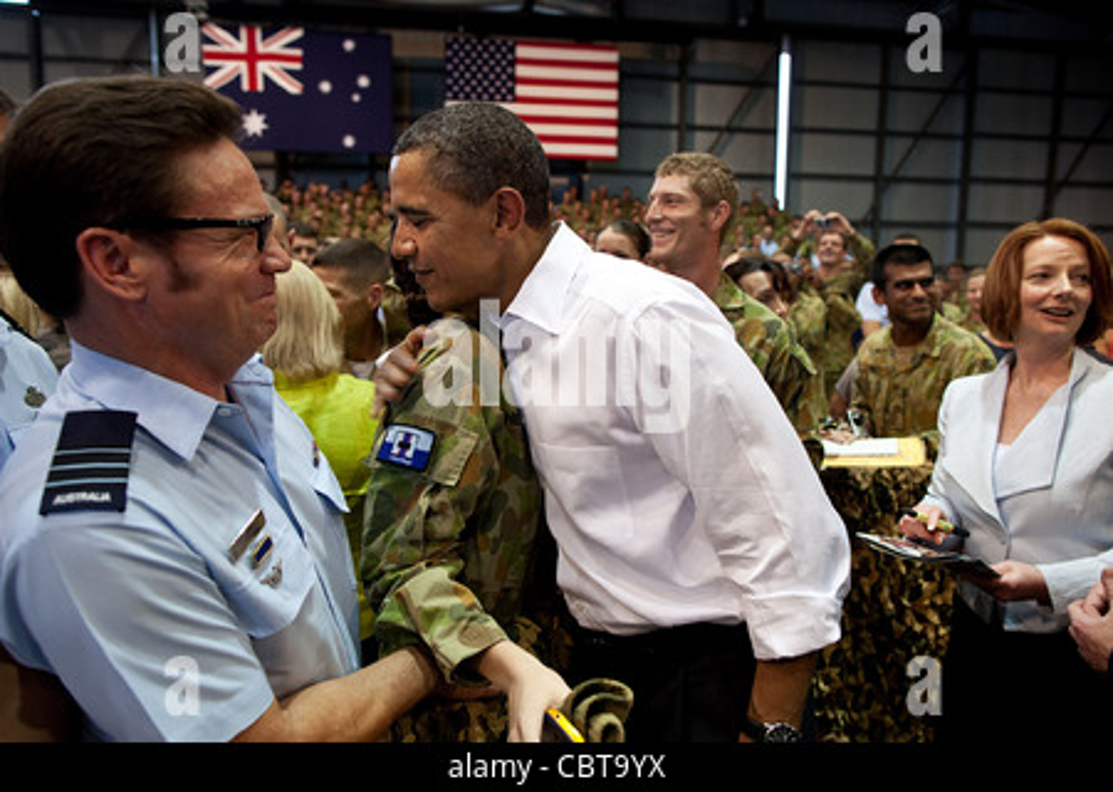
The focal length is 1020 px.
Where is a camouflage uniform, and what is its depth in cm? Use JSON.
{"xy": [451, 525], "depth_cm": 140.9}
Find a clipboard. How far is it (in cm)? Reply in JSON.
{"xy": [928, 555], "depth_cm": 190.6}
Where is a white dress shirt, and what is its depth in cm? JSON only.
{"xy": [669, 459], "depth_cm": 141.7}
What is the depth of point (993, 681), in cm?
214.1
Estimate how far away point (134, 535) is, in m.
1.08
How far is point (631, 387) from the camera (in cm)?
141.6
